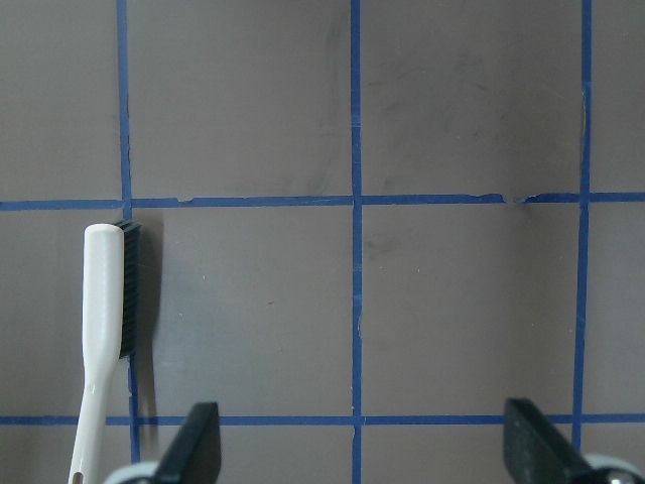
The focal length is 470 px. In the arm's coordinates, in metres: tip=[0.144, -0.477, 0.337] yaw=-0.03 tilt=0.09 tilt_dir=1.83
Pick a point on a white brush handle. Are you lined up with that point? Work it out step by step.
White brush handle: pixel (104, 239)
Spot straight below the gripper: (345, 293)
Offset right in the image ≈ -0.229 m
Offset up in the image ≈ 0.061 m
Image right, in the arm's axes = (cos(yaw), sin(yaw)) = (cos(-0.03), sin(-0.03)) = (1.000, -0.030)
Image up, in the arm's axes = (-sin(yaw), cos(yaw)) = (0.030, 1.000)
Move = offset right * image right + offset up * image up = -0.229 * (1.000, -0.030) + 0.061 * (0.030, 1.000) = (-0.227, 0.068) m
Target = tip + move = (0.144, -0.477) + (-0.227, 0.068) = (-0.083, -0.409) m
Length of the move = sqrt((-0.227)^2 + 0.068^2) = 0.237 m
Lined up (within 0.02 m)? 0.237 >= 0.02, so no
